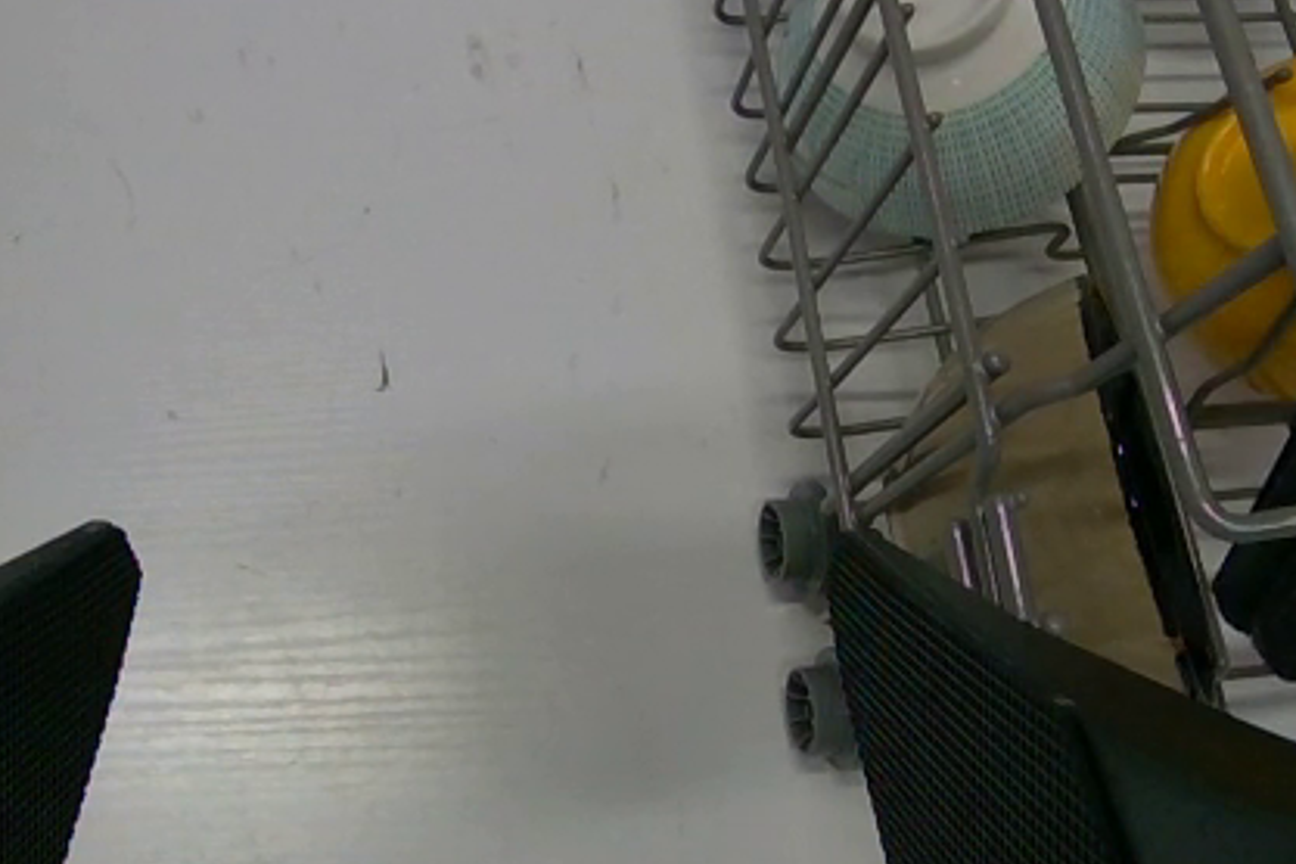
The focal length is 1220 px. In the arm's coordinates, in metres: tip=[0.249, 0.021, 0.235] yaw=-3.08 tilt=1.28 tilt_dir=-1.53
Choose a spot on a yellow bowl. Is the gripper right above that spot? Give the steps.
Yellow bowl: pixel (1207, 216)
Where the gripper would land: (435, 772)
Offset right in the picture ≈ 0.216 m
Offset up in the picture ≈ 0.150 m
Picture right, in the arm's axes = (cos(yaw), sin(yaw)) = (cos(-3.08), sin(-3.08)) = (-0.998, -0.062)
Picture up, in the arm's axes = (-sin(yaw), cos(yaw)) = (0.062, -0.998)
Move = offset right × picture right + offset up × picture up = 0.216 × (-0.998, -0.062) + 0.150 × (0.062, -0.998) = (-0.206, -0.163) m
New position = tip + move = (0.249, 0.021) + (-0.206, -0.163) = (0.043, -0.142) m
Length of the move = √((-0.206)² + (-0.163)²) = 0.263 m
Lined up (within 0.02 m)? 0.263 ≥ 0.02, so no
